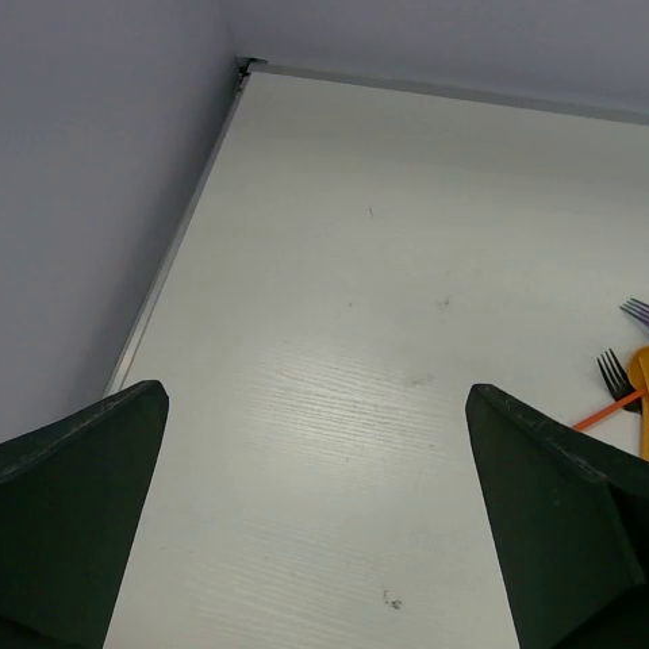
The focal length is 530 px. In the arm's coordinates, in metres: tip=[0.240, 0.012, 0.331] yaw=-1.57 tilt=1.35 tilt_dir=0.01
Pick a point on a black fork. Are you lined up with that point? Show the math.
Black fork: at (615, 377)
Where the gripper would land if lowered straight down: (341, 526)
Offset right in the picture ≈ 0.249 m
Offset up in the picture ≈ 0.127 m
Picture right, in the arm's axes = (cos(yaw), sin(yaw)) = (cos(-1.57), sin(-1.57)) = (0.001, -1.000)
Picture up, in the arm's axes = (-sin(yaw), cos(yaw)) = (1.000, 0.001)
Move = offset right * picture right + offset up * picture up = 0.249 * (0.001, -1.000) + 0.127 * (1.000, 0.001) = (0.127, -0.249) m
Target = tip + move = (0.240, 0.012) + (0.127, -0.249) = (0.367, -0.237) m
Length of the move = sqrt(0.127^2 + (-0.249)^2) = 0.280 m
Lined up (within 0.02 m)? 0.280 >= 0.02, so no
